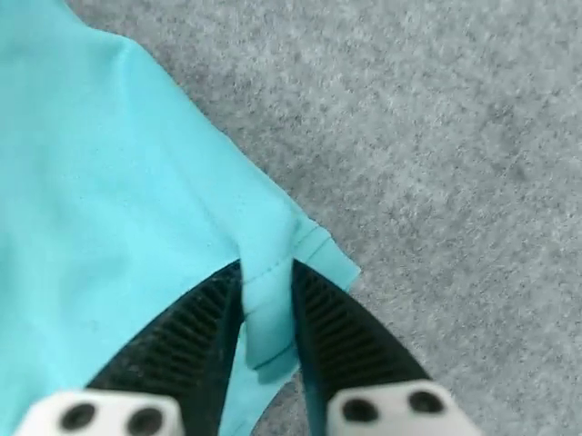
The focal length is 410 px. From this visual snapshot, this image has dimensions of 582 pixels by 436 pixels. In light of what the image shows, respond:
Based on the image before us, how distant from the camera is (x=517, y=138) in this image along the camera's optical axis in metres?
0.206

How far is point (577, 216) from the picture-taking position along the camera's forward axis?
0.223 metres

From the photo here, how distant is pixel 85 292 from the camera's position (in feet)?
0.518

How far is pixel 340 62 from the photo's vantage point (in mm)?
186

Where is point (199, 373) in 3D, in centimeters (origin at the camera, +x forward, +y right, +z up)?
(8.6, -1.8, -3.3)

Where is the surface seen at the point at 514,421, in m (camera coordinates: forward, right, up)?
(0.238, 0.132, -0.121)

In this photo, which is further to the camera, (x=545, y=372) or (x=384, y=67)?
(x=545, y=372)

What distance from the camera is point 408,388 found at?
79mm

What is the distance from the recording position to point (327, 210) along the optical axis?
196 mm

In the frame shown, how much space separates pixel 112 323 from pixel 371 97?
0.478 feet

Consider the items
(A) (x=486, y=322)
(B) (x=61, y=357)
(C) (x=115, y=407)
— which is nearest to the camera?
(C) (x=115, y=407)

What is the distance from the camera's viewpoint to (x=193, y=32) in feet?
0.581

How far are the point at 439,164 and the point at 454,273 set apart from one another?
0.057m

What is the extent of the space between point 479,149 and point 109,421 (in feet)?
0.635

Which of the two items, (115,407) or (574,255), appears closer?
(115,407)

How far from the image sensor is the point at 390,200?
0.660 feet

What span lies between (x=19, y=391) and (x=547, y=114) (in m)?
0.269
